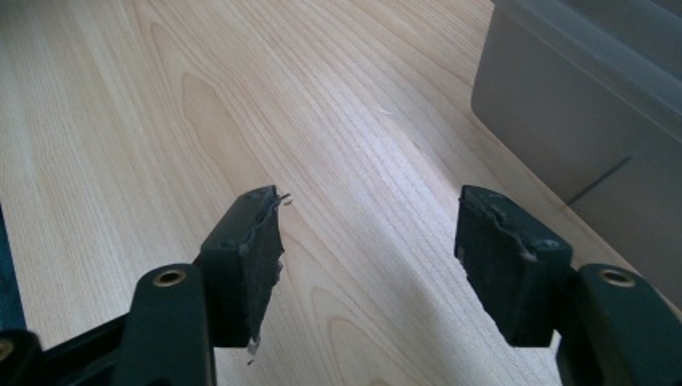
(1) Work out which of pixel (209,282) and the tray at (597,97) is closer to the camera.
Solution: pixel (209,282)
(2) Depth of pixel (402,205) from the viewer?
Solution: approx. 16.8cm
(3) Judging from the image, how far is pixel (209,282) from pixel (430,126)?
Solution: approx. 14.4cm
